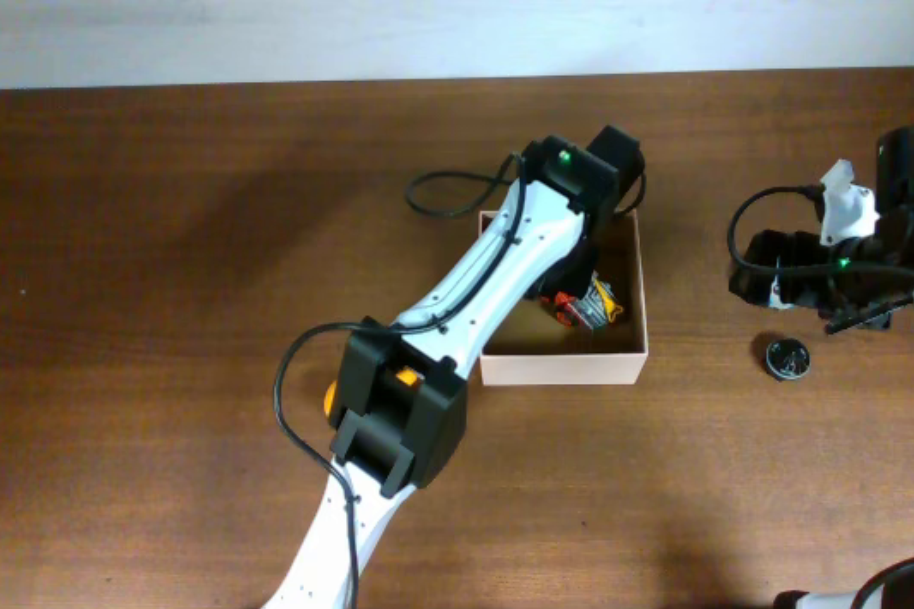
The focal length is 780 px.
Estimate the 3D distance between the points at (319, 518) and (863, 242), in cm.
49.3
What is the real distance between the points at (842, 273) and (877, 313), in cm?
7.6
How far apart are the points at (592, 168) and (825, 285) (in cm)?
22.4
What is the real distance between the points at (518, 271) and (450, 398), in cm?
11.7
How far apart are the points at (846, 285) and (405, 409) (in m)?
0.372
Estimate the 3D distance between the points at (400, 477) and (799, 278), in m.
0.375
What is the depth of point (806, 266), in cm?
67.7
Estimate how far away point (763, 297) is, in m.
0.692
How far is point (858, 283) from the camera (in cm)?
63.1
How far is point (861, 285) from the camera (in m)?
0.629
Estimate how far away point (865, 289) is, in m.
0.628
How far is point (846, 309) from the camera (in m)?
0.677
